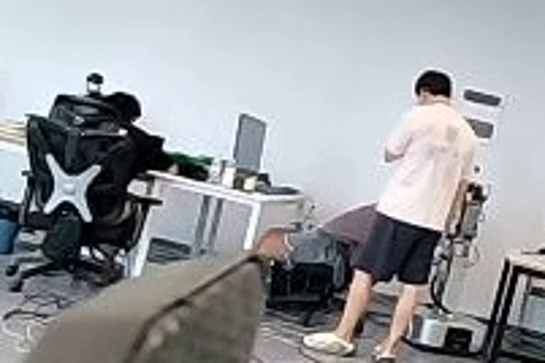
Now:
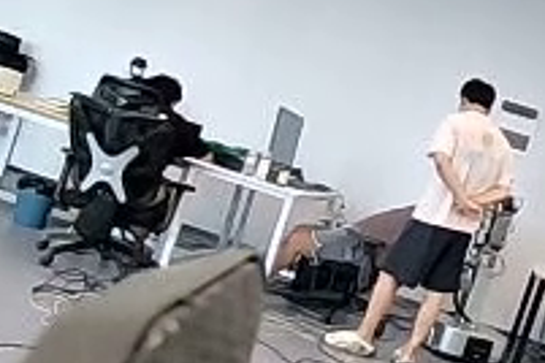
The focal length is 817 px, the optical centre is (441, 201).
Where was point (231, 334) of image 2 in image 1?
on the gripper
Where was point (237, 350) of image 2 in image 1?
on the gripper
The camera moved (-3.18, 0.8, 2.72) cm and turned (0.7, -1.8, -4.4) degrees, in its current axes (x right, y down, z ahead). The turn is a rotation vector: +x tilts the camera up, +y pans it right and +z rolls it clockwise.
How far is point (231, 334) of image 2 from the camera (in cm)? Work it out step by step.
Match in image 1: it moves with the camera, so can't triangulate
Depth by eye ~ 8.6 cm
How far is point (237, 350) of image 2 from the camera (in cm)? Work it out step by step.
Match in image 1: it moves with the camera, so can't triangulate
Depth by eye ~ 8.8 cm
